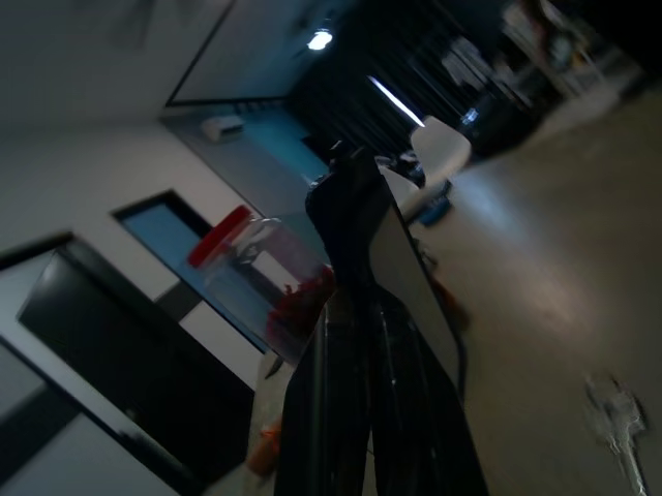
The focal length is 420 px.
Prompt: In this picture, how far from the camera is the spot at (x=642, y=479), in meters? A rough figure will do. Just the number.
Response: 0.18

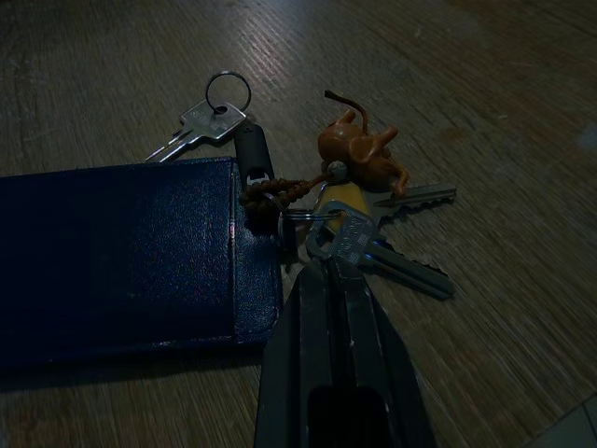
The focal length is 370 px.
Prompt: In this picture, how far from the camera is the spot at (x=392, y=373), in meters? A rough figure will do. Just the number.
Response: 0.07

